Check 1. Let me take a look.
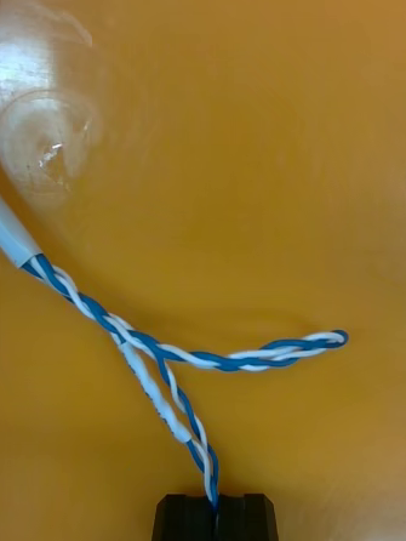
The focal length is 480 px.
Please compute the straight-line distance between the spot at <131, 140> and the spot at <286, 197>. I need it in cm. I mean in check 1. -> Approximately 3.1 centimeters.
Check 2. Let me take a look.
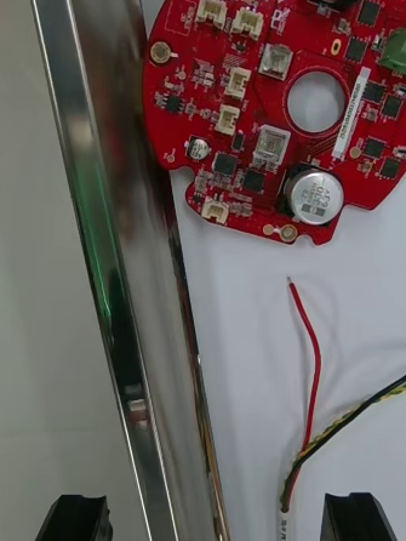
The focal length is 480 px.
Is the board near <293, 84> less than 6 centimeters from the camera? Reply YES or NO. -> NO
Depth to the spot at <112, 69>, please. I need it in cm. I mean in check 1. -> Roughly 8.8 centimeters from the viewpoint.
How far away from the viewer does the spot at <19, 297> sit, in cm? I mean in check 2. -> 18.7 centimeters.
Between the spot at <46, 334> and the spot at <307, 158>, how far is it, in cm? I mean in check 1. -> About 6.2 centimeters apart.
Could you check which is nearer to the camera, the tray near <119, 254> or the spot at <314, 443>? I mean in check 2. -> The tray near <119, 254> is closest.
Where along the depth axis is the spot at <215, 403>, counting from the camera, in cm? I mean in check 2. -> Somewhere near 18.7 centimeters.
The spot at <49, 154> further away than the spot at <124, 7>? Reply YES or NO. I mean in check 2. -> YES
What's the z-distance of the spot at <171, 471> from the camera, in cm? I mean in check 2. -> About 16.7 centimeters.
